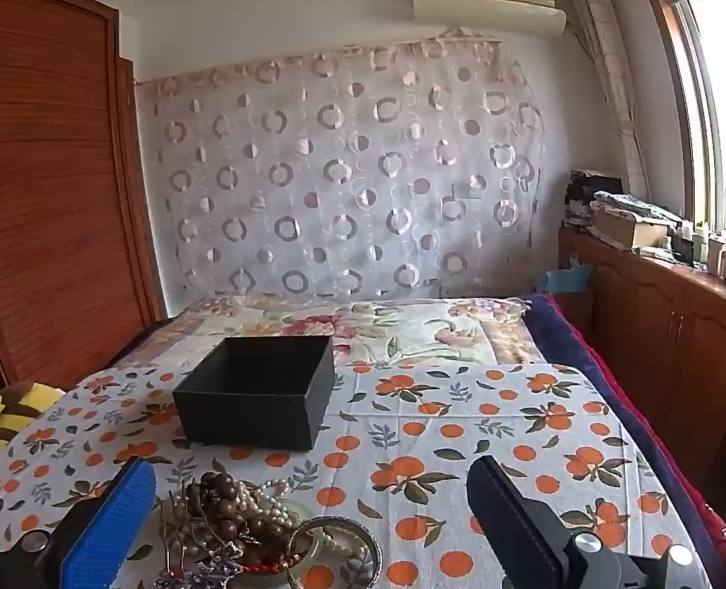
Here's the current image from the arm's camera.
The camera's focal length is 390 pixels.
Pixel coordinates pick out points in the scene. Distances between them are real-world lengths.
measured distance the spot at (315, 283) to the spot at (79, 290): 5 feet.
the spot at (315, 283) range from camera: 8 feet.
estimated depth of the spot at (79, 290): 3 feet.
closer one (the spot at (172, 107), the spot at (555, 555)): The spot at (555, 555).
